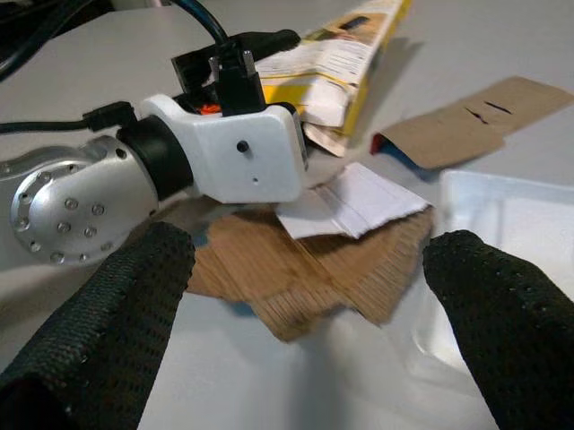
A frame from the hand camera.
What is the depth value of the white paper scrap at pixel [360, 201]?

around 7.6 inches

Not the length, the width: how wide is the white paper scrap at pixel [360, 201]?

around 2.4 inches

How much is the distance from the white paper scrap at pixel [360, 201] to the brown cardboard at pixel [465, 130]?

around 4.2 inches

